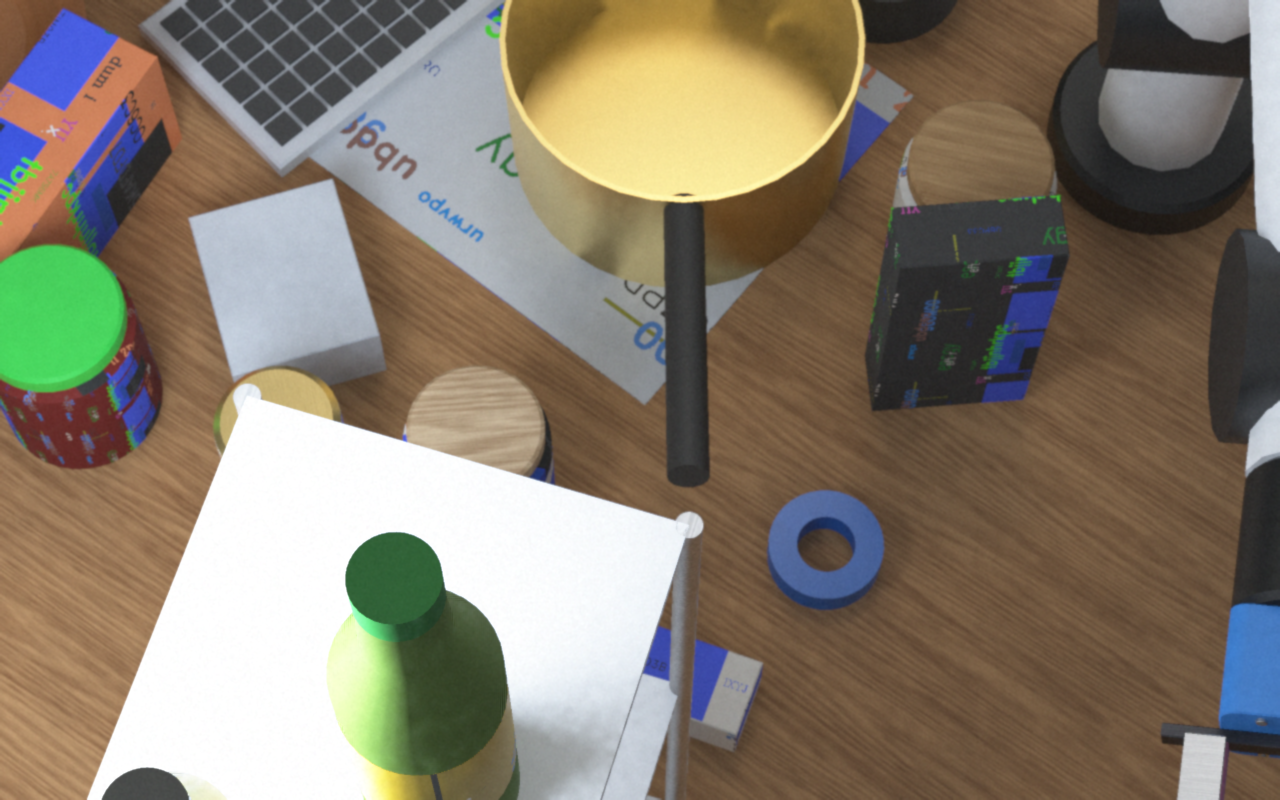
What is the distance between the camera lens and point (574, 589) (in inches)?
43.81

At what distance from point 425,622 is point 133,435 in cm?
73.8

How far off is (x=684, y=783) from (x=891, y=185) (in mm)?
398

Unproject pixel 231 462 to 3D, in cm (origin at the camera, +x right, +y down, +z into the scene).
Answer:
(-16.2, 2.5, 113.3)

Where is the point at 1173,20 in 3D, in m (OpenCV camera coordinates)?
(0.274, -0.195, 1.470)

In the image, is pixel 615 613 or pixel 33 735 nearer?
pixel 615 613

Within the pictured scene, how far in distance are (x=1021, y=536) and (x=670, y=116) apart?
1.059ft

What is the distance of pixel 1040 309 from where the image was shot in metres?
1.497

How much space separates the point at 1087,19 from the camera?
1.706 meters

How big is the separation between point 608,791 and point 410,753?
366 mm

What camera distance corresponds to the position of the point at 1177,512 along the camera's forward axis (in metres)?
1.585

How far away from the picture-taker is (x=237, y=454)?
113.4cm

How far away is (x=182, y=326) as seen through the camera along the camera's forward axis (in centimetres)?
162.7

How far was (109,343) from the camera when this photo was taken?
58.75 inches

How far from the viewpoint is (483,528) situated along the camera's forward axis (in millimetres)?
1122

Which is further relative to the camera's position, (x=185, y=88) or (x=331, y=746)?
(x=185, y=88)

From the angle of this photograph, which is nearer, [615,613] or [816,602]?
[615,613]

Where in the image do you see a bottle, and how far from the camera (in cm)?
[419, 681], 91.5 cm
